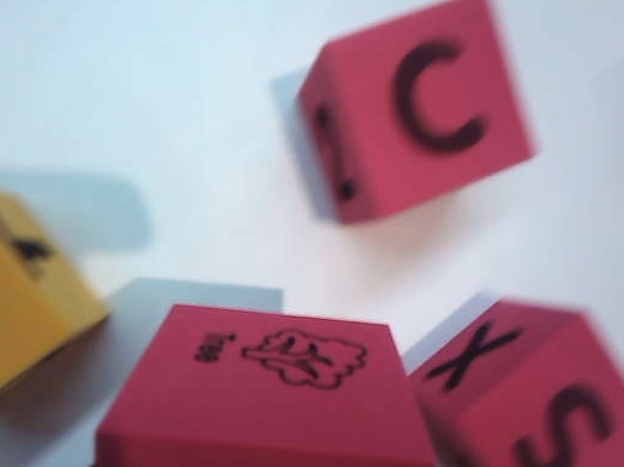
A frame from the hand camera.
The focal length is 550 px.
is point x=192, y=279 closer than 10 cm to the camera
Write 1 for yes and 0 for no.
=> 0
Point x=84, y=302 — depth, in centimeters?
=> 16.9 cm
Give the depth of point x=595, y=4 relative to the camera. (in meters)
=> 0.219 m
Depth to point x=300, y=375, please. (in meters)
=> 0.102 m
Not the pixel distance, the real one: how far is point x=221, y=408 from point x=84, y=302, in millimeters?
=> 97 mm
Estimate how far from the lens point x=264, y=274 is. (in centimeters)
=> 19.9 cm
